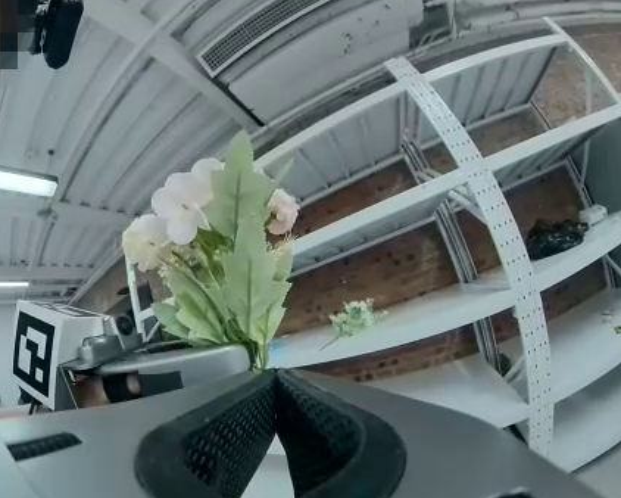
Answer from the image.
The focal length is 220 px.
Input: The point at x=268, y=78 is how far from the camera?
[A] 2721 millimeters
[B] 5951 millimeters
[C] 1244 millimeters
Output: [C]
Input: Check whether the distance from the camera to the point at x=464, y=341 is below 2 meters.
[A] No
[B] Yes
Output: [B]
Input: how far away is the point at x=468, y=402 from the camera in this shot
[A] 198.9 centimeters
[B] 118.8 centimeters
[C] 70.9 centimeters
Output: [C]
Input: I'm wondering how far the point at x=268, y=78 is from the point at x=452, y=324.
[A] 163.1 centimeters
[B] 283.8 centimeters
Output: [A]
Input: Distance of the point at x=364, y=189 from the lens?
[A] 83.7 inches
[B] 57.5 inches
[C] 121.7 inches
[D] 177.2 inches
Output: [B]
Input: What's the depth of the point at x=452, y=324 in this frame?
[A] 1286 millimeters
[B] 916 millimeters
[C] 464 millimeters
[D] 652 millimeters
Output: [D]
